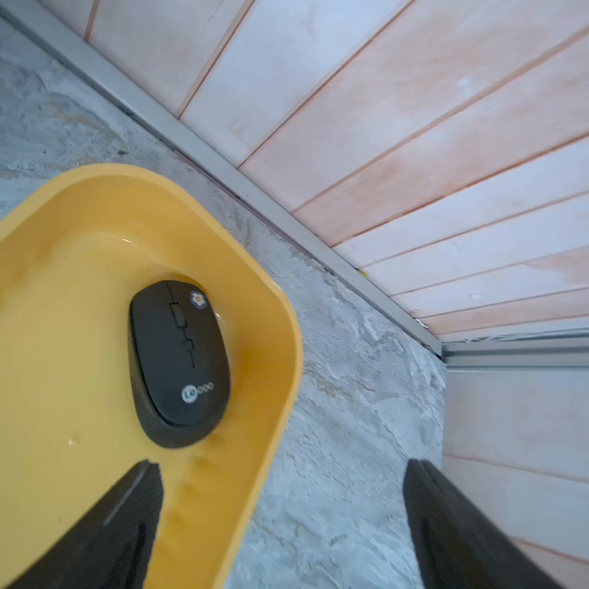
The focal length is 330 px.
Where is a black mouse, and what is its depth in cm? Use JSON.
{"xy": [178, 362], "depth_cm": 19.7}
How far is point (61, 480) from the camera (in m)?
0.17
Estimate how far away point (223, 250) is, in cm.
19.5
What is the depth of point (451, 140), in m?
0.24
